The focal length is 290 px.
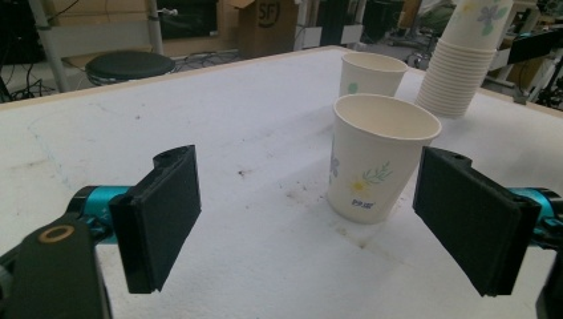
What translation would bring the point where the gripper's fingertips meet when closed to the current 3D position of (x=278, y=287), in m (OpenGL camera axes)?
(-0.012, -0.070, -0.060)

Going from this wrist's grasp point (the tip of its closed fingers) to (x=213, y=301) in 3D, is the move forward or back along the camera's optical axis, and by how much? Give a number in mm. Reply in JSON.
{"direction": "forward", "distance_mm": 50}

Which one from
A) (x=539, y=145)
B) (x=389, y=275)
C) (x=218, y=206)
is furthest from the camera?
(x=539, y=145)

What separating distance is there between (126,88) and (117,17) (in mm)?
1803

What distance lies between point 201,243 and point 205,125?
16.7 cm

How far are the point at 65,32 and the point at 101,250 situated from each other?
1.792 meters

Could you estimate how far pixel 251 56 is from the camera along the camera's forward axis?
258.1 cm

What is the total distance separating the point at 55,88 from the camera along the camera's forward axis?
1.645 meters

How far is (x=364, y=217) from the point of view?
0.220 metres

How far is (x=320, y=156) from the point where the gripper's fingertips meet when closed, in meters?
0.187

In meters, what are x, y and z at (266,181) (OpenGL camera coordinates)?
(-0.014, -0.019, -0.256)

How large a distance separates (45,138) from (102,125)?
0.051 metres

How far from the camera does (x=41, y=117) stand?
1.016 ft

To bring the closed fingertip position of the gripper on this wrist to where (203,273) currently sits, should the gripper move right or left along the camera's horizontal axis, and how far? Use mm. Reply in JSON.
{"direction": "left", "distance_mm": 58}

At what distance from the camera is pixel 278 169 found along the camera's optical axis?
0.894ft

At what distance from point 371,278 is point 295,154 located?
5.67 inches

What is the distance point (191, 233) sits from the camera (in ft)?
0.660

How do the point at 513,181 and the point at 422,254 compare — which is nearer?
the point at 422,254

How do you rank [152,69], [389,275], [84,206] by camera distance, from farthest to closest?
[152,69]
[389,275]
[84,206]

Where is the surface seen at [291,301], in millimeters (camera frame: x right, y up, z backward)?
(6, -83, -168)

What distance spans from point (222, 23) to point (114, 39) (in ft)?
3.916

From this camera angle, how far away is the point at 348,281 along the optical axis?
182 mm

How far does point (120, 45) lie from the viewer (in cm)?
173.9

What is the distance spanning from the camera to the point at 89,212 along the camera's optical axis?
77mm

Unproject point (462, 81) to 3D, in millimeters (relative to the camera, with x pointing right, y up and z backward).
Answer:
(243, 104, -384)

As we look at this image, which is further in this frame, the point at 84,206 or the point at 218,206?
the point at 218,206

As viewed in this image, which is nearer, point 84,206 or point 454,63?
point 84,206
